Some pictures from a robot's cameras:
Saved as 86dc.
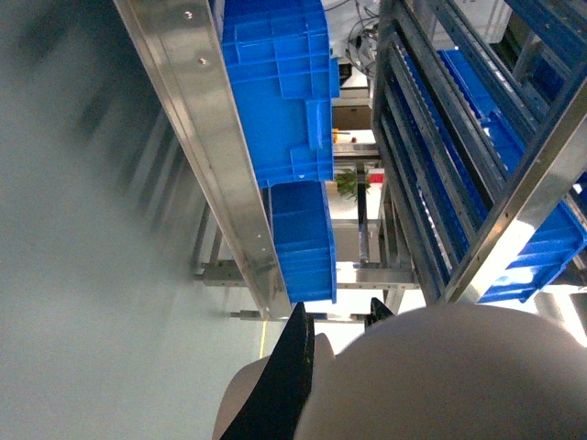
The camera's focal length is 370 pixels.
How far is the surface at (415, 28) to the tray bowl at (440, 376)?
117.6cm
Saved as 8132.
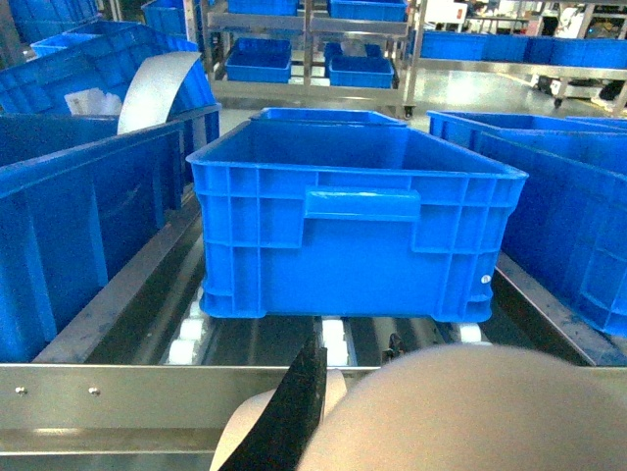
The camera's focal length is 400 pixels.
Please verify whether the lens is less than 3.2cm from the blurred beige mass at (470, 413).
no
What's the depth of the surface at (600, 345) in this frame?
39.7cm
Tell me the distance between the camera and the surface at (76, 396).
33.9cm
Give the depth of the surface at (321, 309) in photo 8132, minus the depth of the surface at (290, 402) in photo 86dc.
35.0cm
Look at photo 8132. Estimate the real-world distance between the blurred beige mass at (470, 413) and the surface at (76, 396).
38.1cm
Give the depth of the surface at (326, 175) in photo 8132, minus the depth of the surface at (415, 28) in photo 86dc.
-69.0cm
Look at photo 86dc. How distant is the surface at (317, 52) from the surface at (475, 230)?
55.4cm
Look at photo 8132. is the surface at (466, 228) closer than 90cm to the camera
yes
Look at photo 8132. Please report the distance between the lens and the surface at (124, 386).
34.2cm
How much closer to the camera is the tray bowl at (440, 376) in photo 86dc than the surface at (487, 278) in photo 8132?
34.9cm
